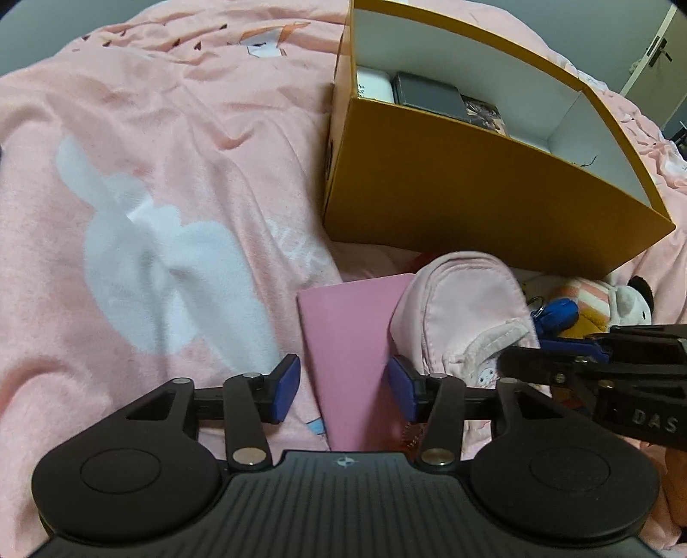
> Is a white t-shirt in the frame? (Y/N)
N
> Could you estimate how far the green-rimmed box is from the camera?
can't see any green-rimmed box
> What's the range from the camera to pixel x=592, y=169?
10.6 inches
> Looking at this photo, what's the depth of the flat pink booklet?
6.1 inches
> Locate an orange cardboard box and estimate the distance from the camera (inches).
x=472, y=189, 6.6 inches
